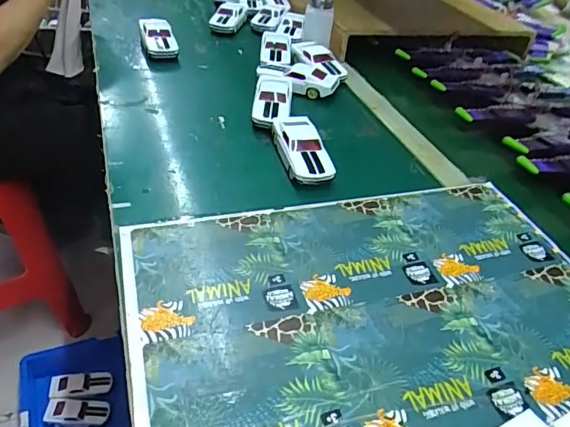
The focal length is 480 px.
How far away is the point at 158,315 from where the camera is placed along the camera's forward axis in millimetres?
409

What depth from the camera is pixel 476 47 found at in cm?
91.6

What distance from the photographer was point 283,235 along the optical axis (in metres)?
0.502

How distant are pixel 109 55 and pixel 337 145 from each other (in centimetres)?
47.8

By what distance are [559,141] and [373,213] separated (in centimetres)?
32.5

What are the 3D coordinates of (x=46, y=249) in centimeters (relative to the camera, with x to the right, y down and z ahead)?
(-51.3, 7.6, 102.6)

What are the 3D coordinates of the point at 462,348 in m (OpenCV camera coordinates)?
(0.152, 0.116, 0.410)

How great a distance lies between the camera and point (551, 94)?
0.779 meters

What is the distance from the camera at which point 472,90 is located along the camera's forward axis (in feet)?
2.429

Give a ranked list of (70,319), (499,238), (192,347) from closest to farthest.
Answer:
(192,347), (499,238), (70,319)

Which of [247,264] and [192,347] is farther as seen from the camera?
[247,264]

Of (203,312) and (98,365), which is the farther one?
(98,365)

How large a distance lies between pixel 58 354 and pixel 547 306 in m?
1.064

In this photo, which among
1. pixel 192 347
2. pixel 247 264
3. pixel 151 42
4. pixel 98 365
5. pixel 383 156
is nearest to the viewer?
pixel 192 347

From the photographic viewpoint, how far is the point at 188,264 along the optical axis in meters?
0.463

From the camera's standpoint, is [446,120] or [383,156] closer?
[383,156]

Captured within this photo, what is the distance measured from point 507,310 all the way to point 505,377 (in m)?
0.077

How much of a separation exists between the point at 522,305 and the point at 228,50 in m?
0.689

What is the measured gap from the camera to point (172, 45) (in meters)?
0.840

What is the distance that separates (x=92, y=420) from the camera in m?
1.069

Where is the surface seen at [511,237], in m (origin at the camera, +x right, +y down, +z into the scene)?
(0.250, 0.026, 0.528)

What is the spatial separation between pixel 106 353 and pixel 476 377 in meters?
0.976

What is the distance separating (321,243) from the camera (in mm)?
492
